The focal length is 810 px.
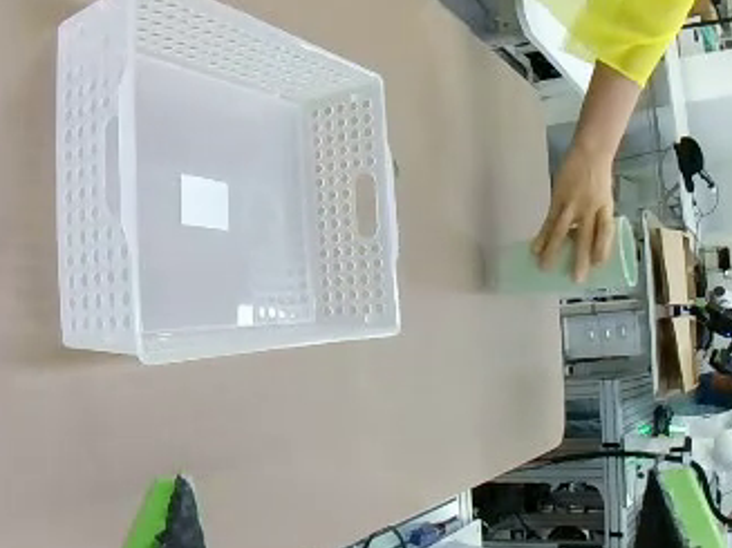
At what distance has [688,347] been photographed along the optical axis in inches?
94.65

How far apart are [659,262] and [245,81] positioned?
1.976 metres

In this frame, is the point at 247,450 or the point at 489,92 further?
the point at 489,92

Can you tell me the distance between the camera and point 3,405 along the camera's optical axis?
40.1 centimetres

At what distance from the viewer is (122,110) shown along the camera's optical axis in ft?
1.324

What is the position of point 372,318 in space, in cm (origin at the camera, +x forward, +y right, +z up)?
(65.0, 0.5, -3.6)

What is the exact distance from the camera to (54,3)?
0.449m

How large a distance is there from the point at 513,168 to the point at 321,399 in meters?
0.585

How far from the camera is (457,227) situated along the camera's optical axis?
942 mm

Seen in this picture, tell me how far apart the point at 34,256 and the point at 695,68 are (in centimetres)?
460.2

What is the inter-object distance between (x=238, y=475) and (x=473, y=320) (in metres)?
0.463

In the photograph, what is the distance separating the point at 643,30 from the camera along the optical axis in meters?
1.070

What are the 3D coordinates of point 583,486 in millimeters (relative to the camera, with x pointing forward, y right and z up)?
(2563, 715, -707)

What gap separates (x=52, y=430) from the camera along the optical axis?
42.7 cm

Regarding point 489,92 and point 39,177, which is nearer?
point 39,177

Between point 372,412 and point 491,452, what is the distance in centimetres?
29.6

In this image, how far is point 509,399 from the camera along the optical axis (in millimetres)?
1040

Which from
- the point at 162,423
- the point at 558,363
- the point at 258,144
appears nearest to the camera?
the point at 162,423

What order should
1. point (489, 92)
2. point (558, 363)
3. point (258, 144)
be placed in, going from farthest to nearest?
point (558, 363), point (489, 92), point (258, 144)

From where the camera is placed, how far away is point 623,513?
8.048ft

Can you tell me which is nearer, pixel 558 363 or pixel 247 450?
pixel 247 450

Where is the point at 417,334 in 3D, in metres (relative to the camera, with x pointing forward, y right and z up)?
(0.825, 0.052, -0.062)

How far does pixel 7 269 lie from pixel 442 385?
1.782ft
